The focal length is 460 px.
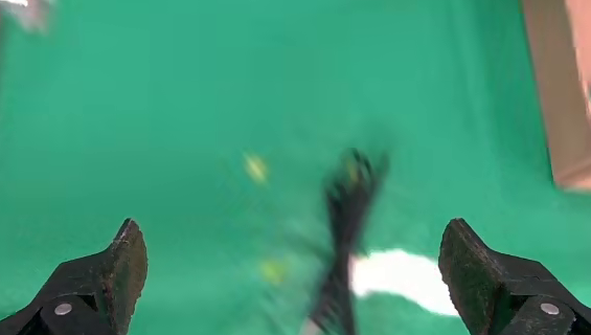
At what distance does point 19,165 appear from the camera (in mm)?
285

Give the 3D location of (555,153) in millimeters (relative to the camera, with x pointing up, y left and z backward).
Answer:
(10, -196, -361)

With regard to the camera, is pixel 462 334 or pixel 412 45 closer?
pixel 462 334

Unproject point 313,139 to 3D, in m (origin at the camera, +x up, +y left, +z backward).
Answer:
(0.020, -0.012, -0.338)

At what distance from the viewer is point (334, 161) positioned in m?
0.333

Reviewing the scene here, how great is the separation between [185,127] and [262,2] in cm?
12.8

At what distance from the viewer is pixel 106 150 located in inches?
11.92

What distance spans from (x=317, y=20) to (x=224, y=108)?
0.112 m

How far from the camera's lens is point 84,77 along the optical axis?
0.322 m

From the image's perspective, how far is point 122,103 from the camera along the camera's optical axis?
31.7 centimetres

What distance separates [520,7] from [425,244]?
23.7cm

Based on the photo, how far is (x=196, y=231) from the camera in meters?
0.297

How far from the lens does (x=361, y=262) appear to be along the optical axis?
0.309 m

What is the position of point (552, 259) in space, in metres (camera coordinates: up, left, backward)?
(-0.066, -0.183, -0.335)

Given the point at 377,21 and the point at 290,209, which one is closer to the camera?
the point at 290,209

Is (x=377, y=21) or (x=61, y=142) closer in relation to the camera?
(x=61, y=142)

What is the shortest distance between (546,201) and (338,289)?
0.175m

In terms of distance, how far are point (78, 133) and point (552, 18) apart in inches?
14.57

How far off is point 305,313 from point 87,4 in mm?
280

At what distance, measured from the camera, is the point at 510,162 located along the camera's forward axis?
358 mm

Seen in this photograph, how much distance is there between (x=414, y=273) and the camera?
1.025ft
